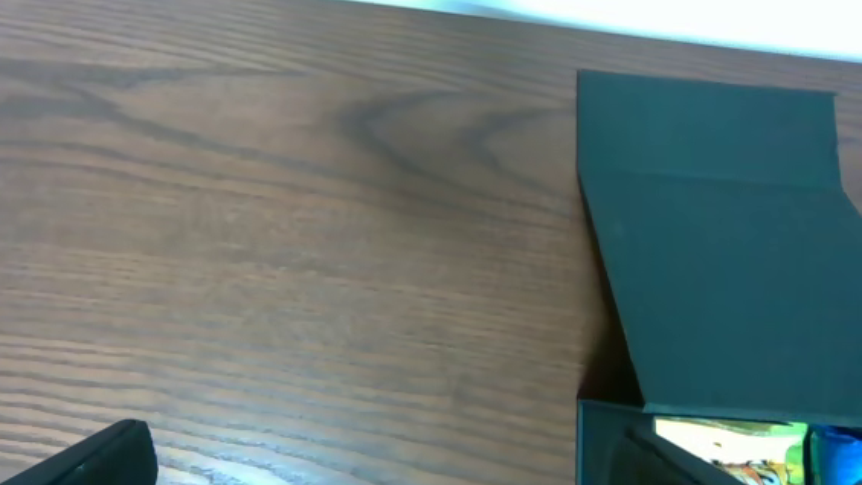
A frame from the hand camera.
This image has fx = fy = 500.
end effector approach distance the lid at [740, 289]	19.9 centimetres
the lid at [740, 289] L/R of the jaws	Right
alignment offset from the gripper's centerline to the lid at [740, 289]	22.4 centimetres right, then 7.0 centimetres down
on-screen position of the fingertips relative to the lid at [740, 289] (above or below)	Below
